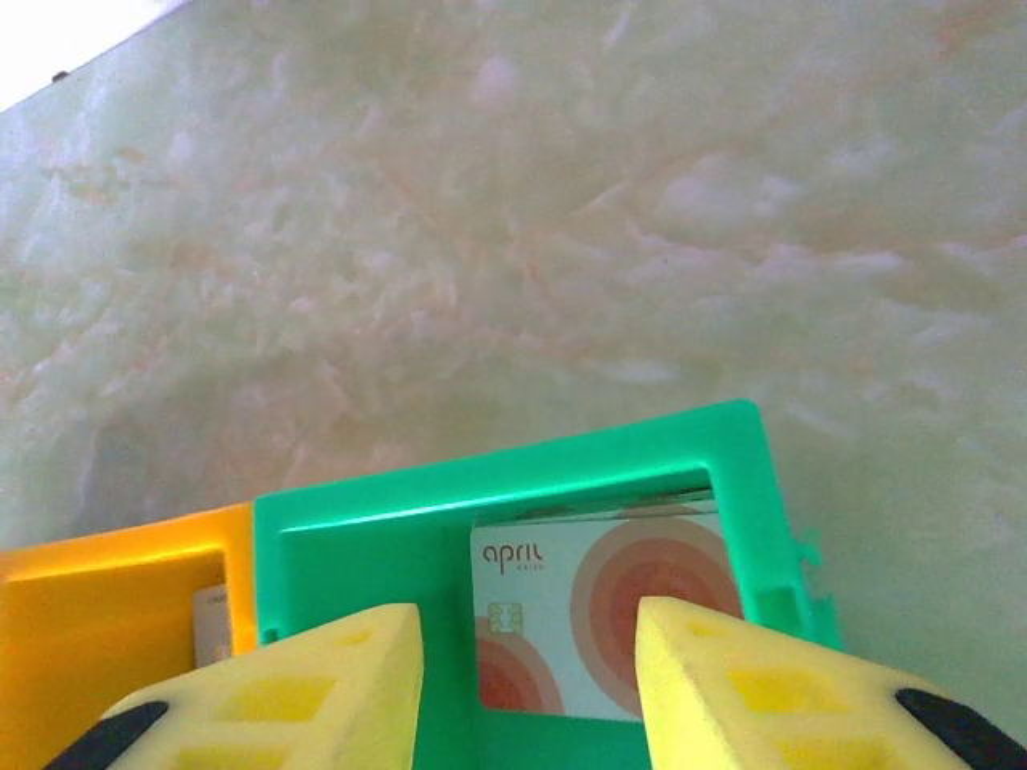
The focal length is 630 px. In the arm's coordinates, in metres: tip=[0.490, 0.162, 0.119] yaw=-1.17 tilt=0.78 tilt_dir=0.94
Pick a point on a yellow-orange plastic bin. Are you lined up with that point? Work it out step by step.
Yellow-orange plastic bin: at (93, 608)
Spot straight below the gripper: (675, 578)
Error right in the picture ≈ -0.196 m
Error up in the picture ≈ -0.011 m
Picture right, in the arm's axes = (cos(yaw), sin(yaw)) = (cos(-1.17), sin(-1.17)) = (0.390, -0.921)
Picture up, in the arm's axes = (-sin(yaw), cos(yaw)) = (0.921, 0.390)
Move = error right · picture right + error up · picture up = -0.196 · (0.390, -0.921) + (-0.011) · (0.921, 0.390) = (-0.087, 0.176) m
Goal = tip + move = (0.490, 0.162) + (-0.087, 0.176) = (0.403, 0.338) m
Distance to move = √((-0.087)² + 0.176²) = 0.196 m
Lined up (within 0.02 m)? 0.196 ≥ 0.02, so no
